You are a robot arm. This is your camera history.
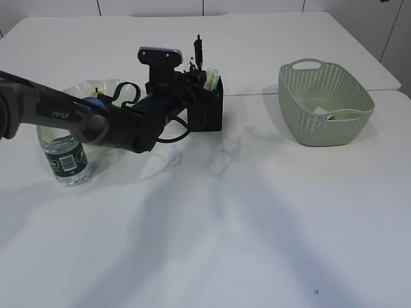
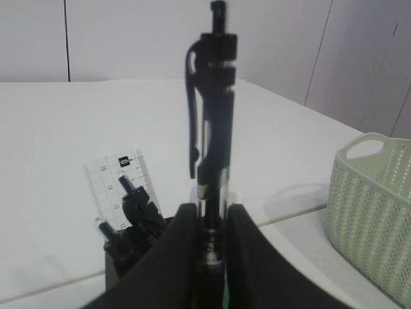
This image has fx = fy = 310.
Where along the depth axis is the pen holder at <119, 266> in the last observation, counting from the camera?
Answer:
134 mm
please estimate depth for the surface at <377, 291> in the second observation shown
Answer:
271 mm
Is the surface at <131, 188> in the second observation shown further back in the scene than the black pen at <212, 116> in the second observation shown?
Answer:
yes
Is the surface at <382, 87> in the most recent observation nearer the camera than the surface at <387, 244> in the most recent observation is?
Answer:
no
